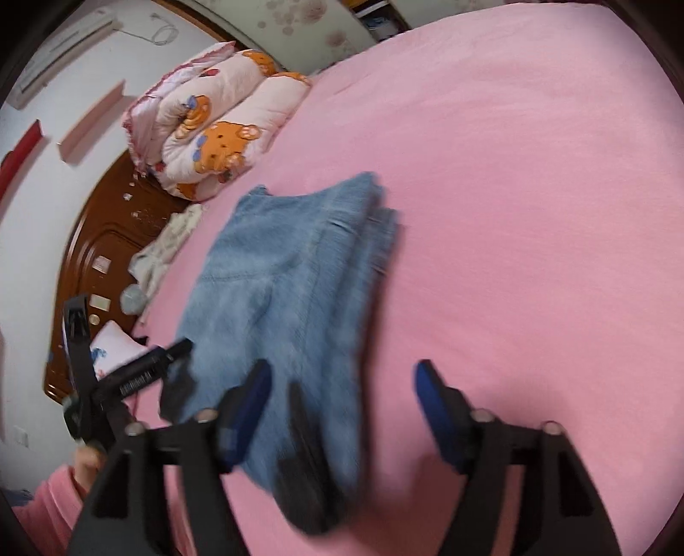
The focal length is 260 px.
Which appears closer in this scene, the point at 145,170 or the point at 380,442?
the point at 380,442

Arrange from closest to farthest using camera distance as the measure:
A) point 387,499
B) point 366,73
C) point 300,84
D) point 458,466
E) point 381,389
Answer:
point 458,466 < point 387,499 < point 381,389 < point 366,73 < point 300,84

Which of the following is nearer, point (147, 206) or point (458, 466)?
point (458, 466)

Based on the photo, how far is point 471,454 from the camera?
0.061 metres

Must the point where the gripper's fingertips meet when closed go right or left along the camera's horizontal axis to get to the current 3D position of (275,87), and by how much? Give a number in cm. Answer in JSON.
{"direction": "left", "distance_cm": 27.3}

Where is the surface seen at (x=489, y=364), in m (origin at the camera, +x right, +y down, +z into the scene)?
(0.096, 0.046, 0.149)

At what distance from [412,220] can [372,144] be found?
0.210 meters

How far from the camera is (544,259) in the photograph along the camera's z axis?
149mm

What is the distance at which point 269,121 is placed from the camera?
767 millimetres

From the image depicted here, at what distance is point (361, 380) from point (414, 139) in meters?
0.318

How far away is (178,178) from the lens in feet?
2.557

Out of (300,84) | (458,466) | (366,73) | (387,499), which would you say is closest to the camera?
(458,466)

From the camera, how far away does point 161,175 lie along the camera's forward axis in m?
0.798

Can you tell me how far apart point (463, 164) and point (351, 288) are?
0.624 ft

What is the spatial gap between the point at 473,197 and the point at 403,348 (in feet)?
0.508

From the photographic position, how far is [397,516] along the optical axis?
129mm

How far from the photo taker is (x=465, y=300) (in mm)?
179

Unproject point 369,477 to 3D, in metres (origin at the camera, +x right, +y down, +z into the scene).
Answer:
(0.019, 0.132, 0.157)

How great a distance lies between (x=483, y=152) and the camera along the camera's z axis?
227 mm

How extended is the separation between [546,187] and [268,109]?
0.960m

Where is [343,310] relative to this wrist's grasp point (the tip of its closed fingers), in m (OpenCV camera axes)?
(0.000, -0.025, 0.063)

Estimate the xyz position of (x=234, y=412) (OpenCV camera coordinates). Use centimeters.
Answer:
(-3.8, 4.1, 7.9)

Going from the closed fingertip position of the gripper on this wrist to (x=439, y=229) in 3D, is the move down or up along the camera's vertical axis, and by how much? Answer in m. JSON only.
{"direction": "up", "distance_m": 0.096}

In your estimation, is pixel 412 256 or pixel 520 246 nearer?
pixel 520 246

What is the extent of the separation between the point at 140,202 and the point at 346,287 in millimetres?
1162

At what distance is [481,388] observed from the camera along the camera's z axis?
0.476 ft

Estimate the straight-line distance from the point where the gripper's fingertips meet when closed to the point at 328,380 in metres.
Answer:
0.050
